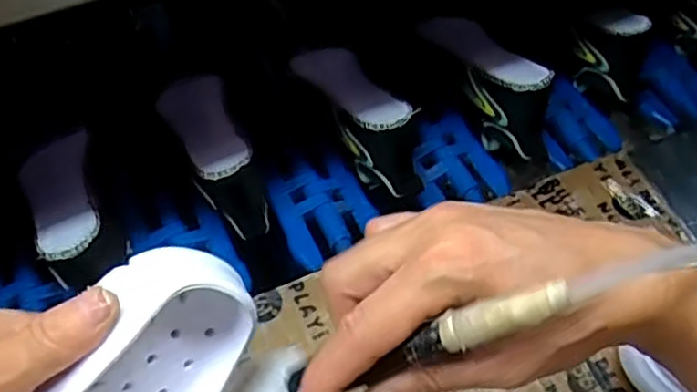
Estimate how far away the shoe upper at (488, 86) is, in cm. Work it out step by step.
Edge pixels: (460, 17), (545, 160)
Real size ≈ 17.1 cm
Apparent size = √((545 − 460)² + (160 − 17)²) = 166 px
Focal length ≈ 680 px
Depth = focal length × real size / apparent size = 680 × 17.1 / 166 = 70.0 cm
